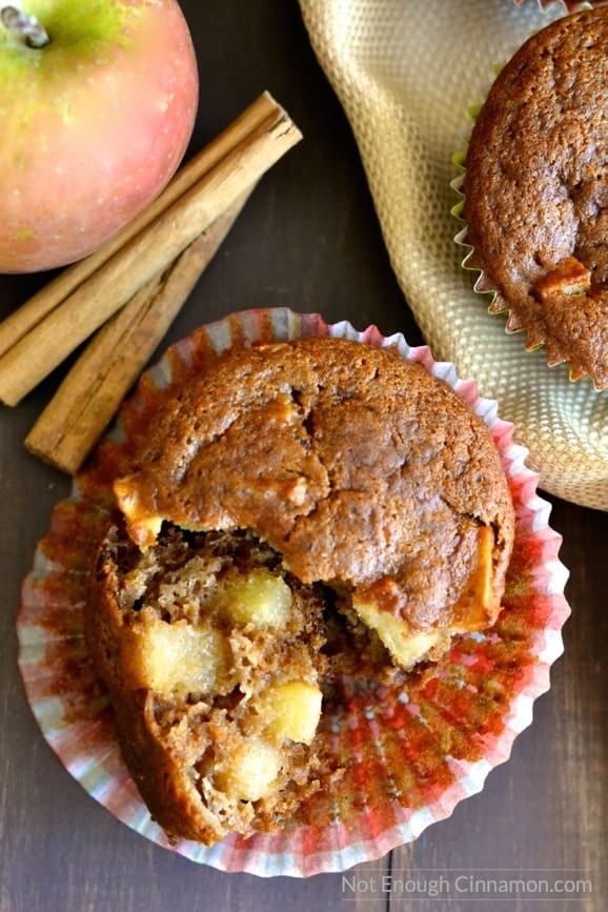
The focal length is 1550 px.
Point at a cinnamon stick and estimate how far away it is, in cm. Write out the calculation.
Position in the image: (120, 357)
Edge pixels: (44, 460), (246, 195)
Apparent size = sqrt((246 - 44)**2 + (460 - 195)**2) = 333 px
Physical size ~ 7.2 cm
Depth = focal length * physical size / apparent size = 1550 * 7.2 / 333 = 33.5 cm
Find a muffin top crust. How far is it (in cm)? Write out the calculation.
Position in the image: (332, 471)
Edge pixels: (156, 424), (512, 522)
Apparent size = sqrt((512 - 156)**2 + (522 - 424)**2) = 369 px
Physical size ~ 7.0 cm
Depth = focal length * physical size / apparent size = 1550 * 7.0 / 369 = 29.4 cm
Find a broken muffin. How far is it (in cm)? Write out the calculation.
Position in the image: (280, 561)
Edge pixels: (145, 796), (410, 363)
Apparent size = sqrt((410 - 145)**2 + (796 - 363)**2) = 508 px
Physical size ~ 9.6 cm
Depth = focal length * physical size / apparent size = 1550 * 9.6 / 508 = 29.3 cm
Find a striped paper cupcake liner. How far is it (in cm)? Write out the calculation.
Position in the image: (359, 721)
Edge pixels: (31, 573), (531, 716)
Apparent size = sqrt((531 - 31)**2 + (716 - 573)**2) = 520 px
Physical size ~ 10.6 cm
Depth = focal length * physical size / apparent size = 1550 * 10.6 / 520 = 31.6 cm
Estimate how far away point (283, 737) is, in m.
0.293
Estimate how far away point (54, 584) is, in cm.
32.4
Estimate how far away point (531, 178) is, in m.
0.316
